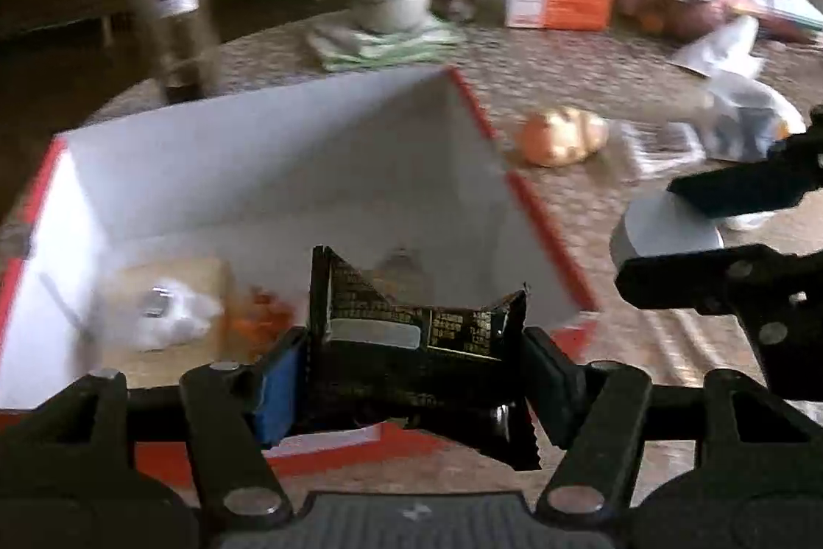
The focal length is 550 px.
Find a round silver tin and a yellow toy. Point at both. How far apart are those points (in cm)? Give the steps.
Round silver tin: pixel (660, 232), depth ≈ 17.3 cm
Yellow toy: pixel (562, 135), depth ≈ 42.2 cm
Gap in the image plane ≈ 7.2 cm
Depth gap = 42.2 − 17.3 = 24.9 cm
Total distance = √(gap in the image plane² + depth gap²) = √(7.2² + 24.9²) = 25.9 cm
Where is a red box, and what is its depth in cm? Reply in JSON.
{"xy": [539, 217], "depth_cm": 25.9}
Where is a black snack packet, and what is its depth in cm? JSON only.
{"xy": [412, 341], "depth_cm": 13.2}
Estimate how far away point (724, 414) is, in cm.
7.4
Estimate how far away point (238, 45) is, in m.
0.632
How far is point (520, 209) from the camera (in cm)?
27.4
